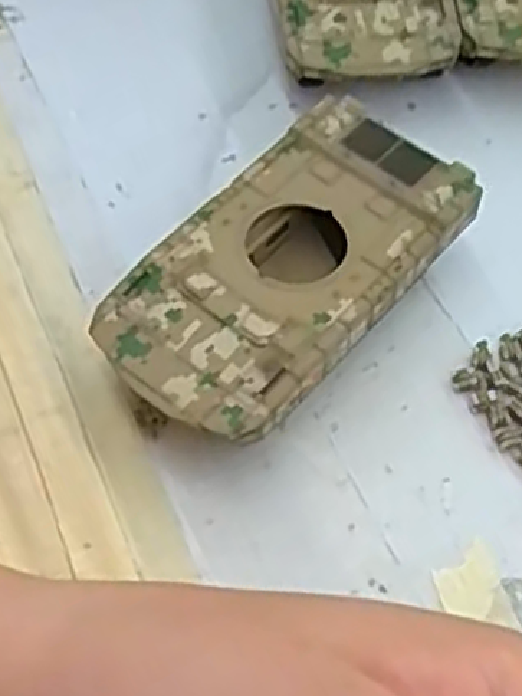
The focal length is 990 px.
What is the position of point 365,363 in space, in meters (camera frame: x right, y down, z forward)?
(0.027, 0.004, 0.253)

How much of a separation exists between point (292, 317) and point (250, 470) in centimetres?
3.8

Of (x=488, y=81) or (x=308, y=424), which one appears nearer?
(x=308, y=424)

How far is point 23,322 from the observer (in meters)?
0.255

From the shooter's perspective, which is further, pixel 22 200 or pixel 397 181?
pixel 22 200

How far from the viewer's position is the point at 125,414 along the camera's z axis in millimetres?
245

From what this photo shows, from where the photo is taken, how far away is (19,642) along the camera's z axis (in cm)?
14.4

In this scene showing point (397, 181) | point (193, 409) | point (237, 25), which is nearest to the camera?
point (193, 409)

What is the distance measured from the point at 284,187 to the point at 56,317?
0.067 meters

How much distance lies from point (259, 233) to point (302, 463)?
5.9cm

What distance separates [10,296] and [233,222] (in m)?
0.061

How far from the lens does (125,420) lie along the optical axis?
24.4 cm

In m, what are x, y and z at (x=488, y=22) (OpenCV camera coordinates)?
(0.066, -0.093, 0.292)

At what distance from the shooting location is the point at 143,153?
0.291 meters

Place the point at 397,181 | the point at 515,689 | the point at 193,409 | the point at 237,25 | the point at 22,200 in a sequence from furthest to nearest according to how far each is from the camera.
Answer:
the point at 237,25 > the point at 22,200 > the point at 397,181 > the point at 193,409 > the point at 515,689

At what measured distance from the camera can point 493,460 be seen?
0.238 meters

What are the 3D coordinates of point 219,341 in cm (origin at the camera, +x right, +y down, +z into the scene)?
(-0.9, -0.1, 23.0)

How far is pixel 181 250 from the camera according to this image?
243 millimetres

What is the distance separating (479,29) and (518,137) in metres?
0.032

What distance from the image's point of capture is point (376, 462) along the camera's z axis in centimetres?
23.8

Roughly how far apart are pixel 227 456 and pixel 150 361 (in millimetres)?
30

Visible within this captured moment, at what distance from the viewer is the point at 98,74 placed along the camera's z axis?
1.009ft

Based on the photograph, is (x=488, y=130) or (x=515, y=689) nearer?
(x=515, y=689)
